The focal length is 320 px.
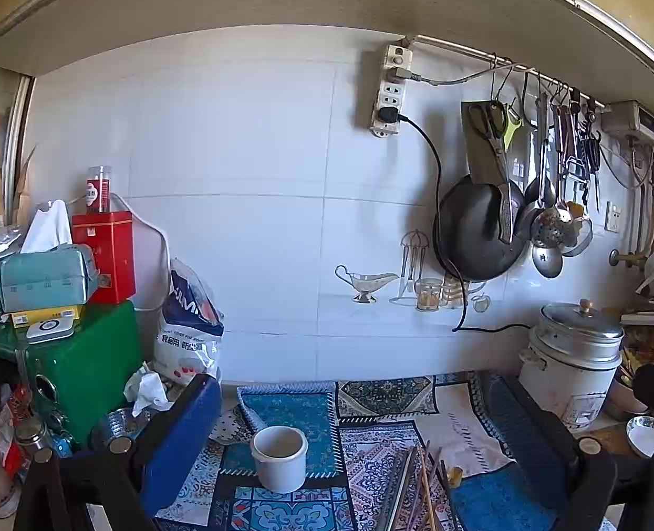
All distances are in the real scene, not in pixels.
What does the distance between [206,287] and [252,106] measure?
0.368m

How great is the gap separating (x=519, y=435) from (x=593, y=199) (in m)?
0.785

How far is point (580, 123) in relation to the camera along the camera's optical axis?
20.93 inches

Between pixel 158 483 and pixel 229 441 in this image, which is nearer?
pixel 158 483

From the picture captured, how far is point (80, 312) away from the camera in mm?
486

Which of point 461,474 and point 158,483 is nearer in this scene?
point 158,483

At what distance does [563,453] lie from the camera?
0.058m

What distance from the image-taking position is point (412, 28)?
1.668 feet

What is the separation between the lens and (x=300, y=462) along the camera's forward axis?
1.433 feet

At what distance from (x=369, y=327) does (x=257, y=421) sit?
1.026 ft

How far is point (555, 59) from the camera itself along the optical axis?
0.434m

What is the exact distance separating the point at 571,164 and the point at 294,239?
62.7 centimetres

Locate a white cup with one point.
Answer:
[280, 458]

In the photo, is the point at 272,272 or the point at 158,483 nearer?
the point at 158,483

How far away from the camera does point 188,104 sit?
1.888 ft

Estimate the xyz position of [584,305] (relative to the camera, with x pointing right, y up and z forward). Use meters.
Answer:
(0.578, -0.083, 0.553)

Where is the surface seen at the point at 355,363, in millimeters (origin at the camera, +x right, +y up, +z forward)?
(64, -221, 705)

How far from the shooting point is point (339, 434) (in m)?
0.599
